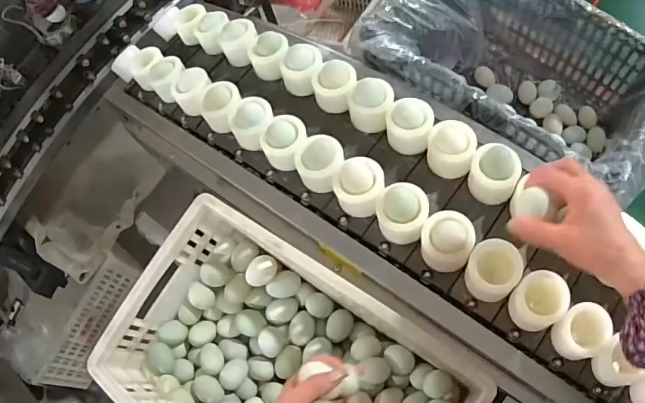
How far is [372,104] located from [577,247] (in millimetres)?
325

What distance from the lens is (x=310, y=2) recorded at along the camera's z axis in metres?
1.409

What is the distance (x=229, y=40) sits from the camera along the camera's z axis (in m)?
0.688

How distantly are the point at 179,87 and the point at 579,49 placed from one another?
2.269ft

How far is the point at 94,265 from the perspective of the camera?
1.011 meters

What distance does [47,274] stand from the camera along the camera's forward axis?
0.943m

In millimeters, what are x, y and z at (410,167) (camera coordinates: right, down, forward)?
(114, -46, 605)

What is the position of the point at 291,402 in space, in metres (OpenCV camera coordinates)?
(-0.035, 0.202, 0.436)

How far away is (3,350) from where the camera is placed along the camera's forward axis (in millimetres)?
1034

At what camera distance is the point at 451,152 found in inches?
21.65

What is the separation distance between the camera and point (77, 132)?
1.151 meters

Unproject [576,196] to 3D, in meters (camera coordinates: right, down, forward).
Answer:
(0.226, -0.012, 0.374)

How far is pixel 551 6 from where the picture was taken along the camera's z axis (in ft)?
2.214

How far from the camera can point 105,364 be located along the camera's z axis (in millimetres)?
602
